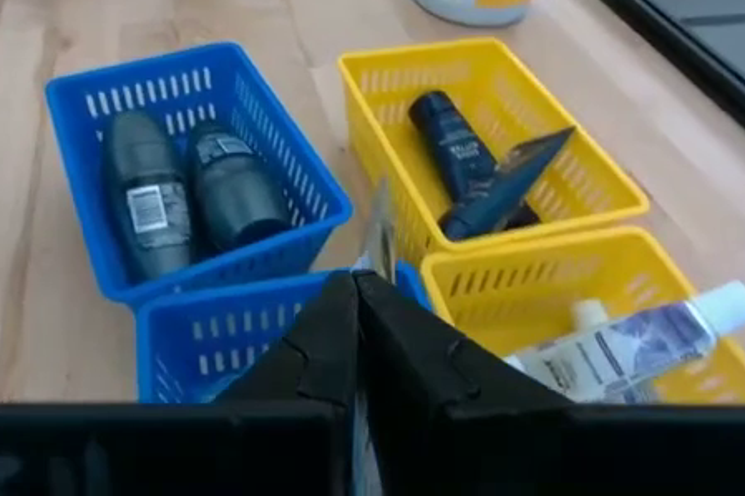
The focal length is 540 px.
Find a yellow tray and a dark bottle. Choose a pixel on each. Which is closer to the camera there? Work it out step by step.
Yellow tray: at (506, 289), depth ≈ 25.2 cm
Dark bottle: at (141, 163), depth ≈ 27.8 cm
Compare the depths: 25.2 < 27.8
Closer: yellow tray
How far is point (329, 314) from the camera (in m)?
0.083
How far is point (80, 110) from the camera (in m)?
0.303
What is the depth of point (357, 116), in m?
0.307
